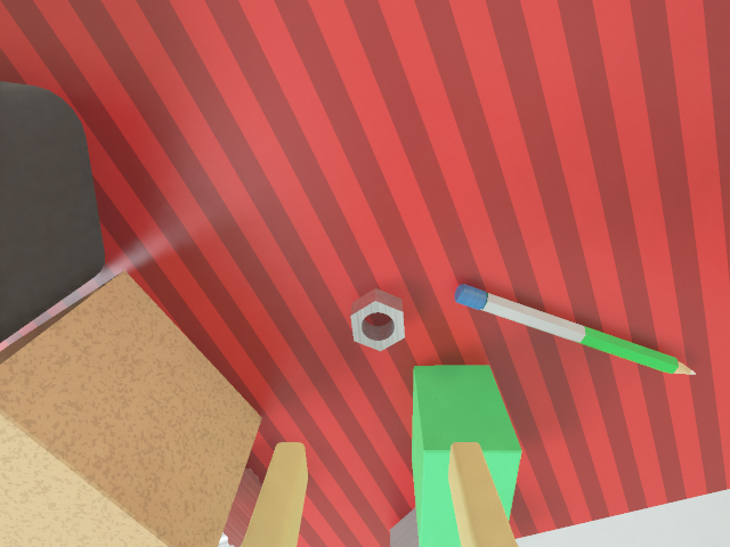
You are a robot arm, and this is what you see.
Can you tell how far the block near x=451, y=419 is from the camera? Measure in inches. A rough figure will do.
Close to 8in.

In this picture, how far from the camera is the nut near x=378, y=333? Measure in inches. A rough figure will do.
The depth is 8in.

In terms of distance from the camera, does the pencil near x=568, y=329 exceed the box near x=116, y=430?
yes

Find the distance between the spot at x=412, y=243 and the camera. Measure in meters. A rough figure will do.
0.20m from the camera.

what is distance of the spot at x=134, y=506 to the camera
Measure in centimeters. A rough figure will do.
Estimated at 16cm.

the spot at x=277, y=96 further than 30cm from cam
no

